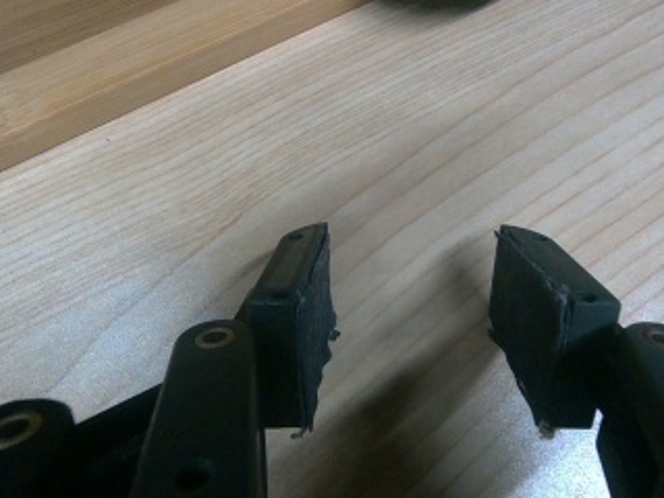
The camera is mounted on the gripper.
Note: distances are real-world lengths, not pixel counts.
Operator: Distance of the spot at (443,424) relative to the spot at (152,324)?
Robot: about 7.2 centimetres
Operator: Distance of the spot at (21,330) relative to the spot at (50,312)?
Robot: about 0.7 centimetres
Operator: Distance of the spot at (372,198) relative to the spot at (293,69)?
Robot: about 4.9 centimetres
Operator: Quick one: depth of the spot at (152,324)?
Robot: about 11.2 centimetres
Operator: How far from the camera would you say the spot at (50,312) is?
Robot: about 11.5 centimetres
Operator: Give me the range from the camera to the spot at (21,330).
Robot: about 11.4 centimetres
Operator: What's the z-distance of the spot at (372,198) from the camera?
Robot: about 12.0 centimetres
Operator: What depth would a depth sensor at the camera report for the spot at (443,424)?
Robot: about 9.9 centimetres
